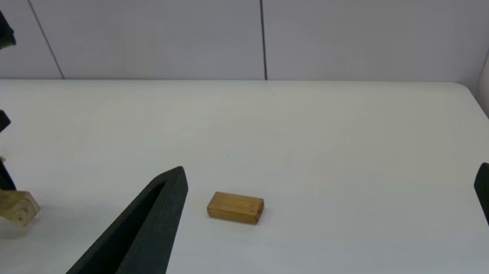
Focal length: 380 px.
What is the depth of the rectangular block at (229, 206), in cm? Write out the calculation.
Physical span ≈ 6.0 cm
Edge pixels: (209, 203), (261, 211)
Span in the image = sqrt((261 - 209)^2 + (211 - 203)^2) = 53 px
Distance from the camera = focal length * physical span / span in the image = 380 * 6.0 / 53 = 43.0 cm
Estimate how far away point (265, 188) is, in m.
0.457
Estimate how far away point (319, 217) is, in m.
0.416
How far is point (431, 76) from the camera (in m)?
0.673
